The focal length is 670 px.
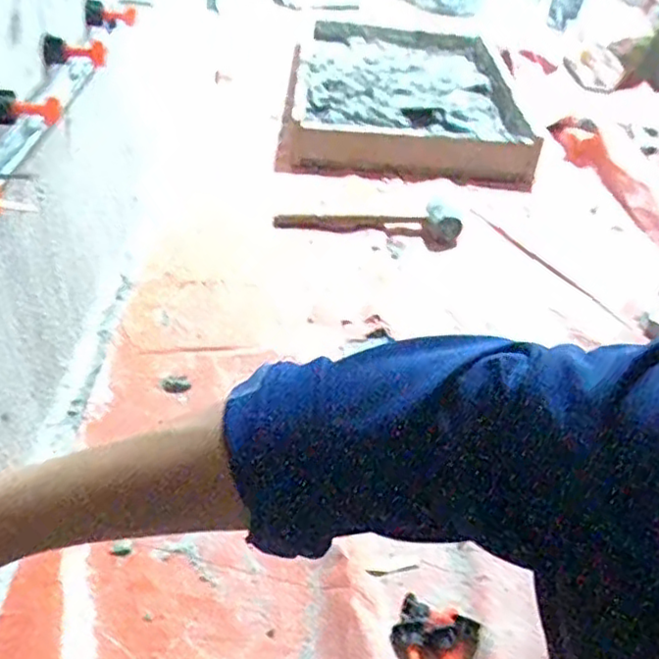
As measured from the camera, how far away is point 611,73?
1.78 meters

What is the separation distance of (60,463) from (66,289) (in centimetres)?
61.6

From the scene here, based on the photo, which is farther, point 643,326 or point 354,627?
point 643,326

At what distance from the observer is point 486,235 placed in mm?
1228

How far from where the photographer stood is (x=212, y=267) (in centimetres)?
113.0

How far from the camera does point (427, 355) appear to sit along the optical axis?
312mm

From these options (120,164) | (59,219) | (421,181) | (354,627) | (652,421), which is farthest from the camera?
(421,181)

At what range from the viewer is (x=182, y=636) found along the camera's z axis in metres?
0.64

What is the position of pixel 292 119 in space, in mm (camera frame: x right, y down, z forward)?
(-79, -450, 1430)

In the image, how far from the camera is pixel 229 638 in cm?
64.2

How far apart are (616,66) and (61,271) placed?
1570 millimetres

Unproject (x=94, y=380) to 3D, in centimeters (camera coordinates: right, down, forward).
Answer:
(-31.1, 6.8, 88.5)

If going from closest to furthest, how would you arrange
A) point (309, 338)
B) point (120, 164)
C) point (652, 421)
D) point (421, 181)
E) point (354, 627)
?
point (652, 421) < point (354, 627) < point (309, 338) < point (120, 164) < point (421, 181)

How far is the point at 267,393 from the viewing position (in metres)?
0.31

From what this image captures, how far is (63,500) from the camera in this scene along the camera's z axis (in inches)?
11.27

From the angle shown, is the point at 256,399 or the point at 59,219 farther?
the point at 59,219

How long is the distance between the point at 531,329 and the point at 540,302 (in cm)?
4.6

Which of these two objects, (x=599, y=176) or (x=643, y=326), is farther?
(x=599, y=176)

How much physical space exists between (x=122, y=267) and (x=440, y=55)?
1273 mm

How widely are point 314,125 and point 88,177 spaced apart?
57.7 centimetres

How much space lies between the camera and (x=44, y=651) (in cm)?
61.1

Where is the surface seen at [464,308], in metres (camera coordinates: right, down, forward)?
(0.235, -0.037, 1.166)

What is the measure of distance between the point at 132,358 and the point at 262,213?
461mm
